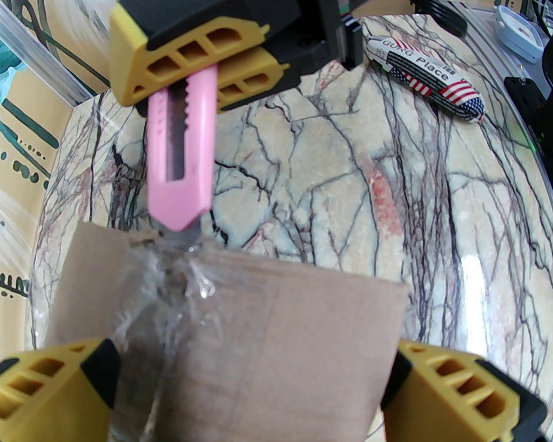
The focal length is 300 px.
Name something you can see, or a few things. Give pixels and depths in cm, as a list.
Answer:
- knife (178, 162): 10.0 cm

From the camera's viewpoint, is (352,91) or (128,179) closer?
(352,91)

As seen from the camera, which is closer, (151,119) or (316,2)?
(316,2)

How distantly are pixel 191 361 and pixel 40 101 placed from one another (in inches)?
23.43

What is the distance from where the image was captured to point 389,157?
0.273 meters

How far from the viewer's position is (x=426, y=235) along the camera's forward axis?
23.9 centimetres

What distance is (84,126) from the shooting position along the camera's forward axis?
42.3 cm

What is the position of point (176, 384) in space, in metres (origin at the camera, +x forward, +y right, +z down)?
(0.078, -0.029, 0.051)

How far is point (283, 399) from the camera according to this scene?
0.073 meters

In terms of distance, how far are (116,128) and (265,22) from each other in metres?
0.402

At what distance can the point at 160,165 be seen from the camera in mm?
98

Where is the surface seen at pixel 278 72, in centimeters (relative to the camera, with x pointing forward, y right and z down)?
(10.8, 0.2, -5.8)

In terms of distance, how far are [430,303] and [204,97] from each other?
228 millimetres

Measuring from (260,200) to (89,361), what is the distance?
233 millimetres

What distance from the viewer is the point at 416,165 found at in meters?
0.264

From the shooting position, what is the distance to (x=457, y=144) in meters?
0.260

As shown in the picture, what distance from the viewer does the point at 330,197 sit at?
27.4 centimetres

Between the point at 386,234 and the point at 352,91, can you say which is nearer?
the point at 386,234
